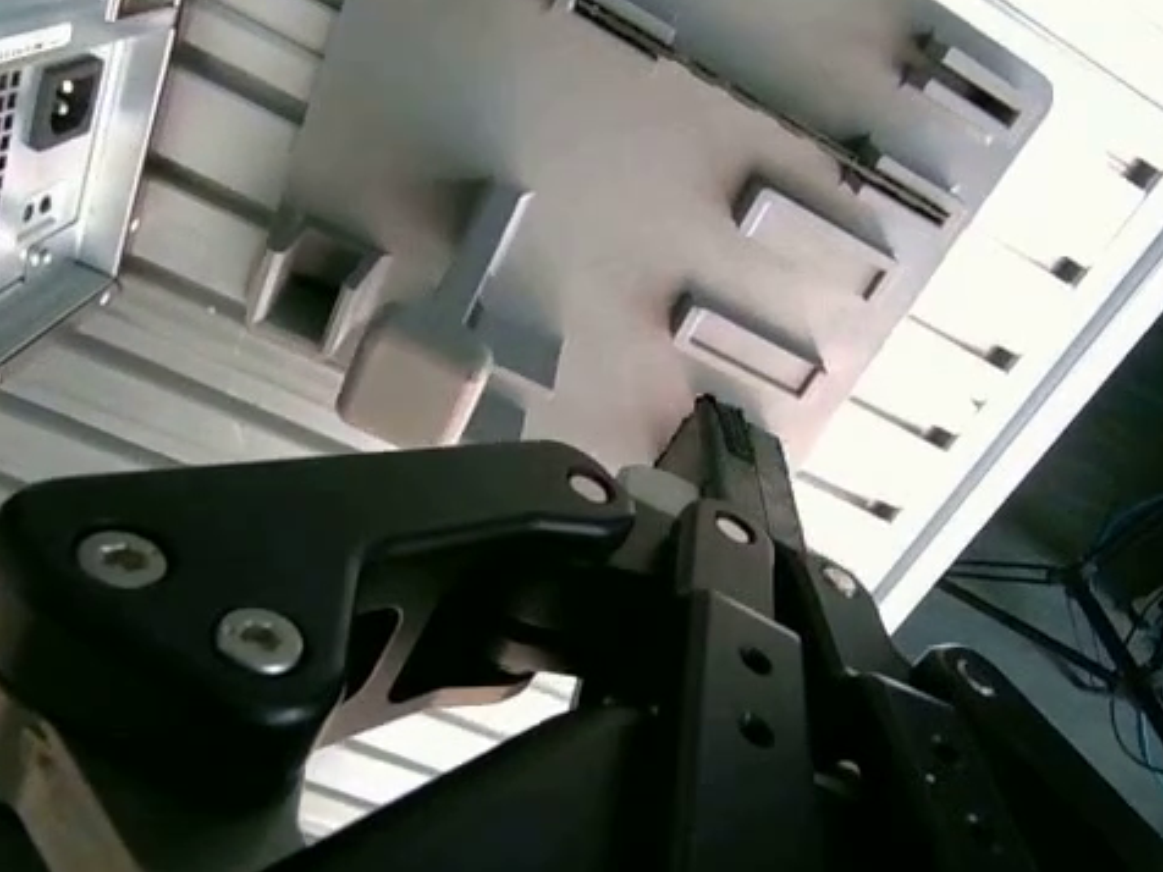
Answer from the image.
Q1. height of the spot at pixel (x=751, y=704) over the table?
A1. 0.284 meters

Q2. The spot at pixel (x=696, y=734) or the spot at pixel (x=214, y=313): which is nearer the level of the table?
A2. the spot at pixel (x=214, y=313)

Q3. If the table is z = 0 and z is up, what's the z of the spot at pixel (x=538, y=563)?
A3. 0.260 meters

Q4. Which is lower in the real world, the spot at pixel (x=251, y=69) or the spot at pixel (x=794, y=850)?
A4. the spot at pixel (x=251, y=69)

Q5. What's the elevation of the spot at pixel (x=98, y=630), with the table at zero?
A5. 0.295 meters

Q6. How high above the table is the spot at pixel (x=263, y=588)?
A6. 0.285 meters

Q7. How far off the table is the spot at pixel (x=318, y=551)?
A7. 0.278 meters

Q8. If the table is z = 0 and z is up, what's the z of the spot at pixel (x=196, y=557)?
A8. 0.284 meters

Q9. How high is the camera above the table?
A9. 0.350 meters

